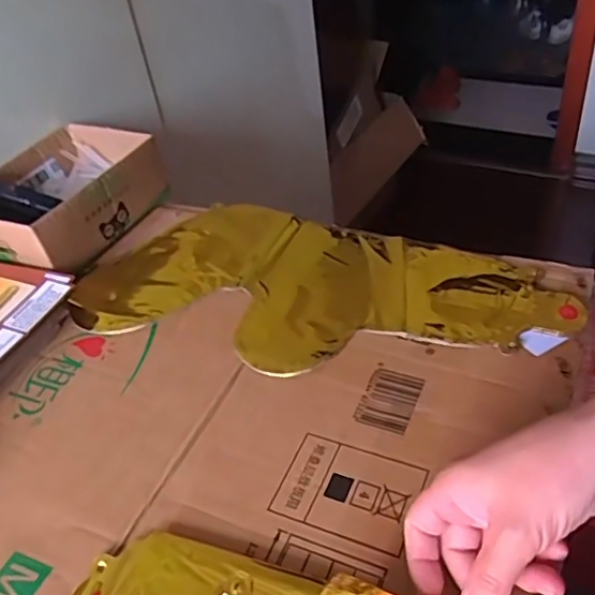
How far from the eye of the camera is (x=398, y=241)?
60.8 centimetres

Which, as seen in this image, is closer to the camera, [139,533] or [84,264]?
[139,533]

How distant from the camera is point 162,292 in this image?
590 mm

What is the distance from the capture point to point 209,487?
427 millimetres

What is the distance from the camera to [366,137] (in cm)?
197.5

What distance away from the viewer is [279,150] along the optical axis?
140.0 cm

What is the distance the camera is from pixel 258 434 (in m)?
0.46

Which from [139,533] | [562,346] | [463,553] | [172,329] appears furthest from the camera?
[172,329]

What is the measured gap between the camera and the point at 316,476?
1.400 feet

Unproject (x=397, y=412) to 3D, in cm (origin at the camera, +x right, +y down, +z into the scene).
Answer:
(7.4, 8.5, 46.0)

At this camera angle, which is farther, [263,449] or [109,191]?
[109,191]

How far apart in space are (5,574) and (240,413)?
0.591 ft

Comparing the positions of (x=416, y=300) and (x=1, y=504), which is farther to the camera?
(x=416, y=300)

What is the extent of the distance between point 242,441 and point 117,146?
41.3 centimetres

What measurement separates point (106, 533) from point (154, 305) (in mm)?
224

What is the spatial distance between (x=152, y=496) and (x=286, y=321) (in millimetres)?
187

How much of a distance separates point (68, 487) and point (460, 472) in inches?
10.89

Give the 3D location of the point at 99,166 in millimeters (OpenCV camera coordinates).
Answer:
(-224, -148, 730)

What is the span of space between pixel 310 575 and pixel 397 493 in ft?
0.26

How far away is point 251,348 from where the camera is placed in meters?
0.52

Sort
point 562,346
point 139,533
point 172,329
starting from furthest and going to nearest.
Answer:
1. point 172,329
2. point 562,346
3. point 139,533

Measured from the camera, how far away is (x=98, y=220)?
2.137 ft

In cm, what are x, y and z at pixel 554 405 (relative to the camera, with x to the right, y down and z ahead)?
(18.9, 8.0, 45.2)
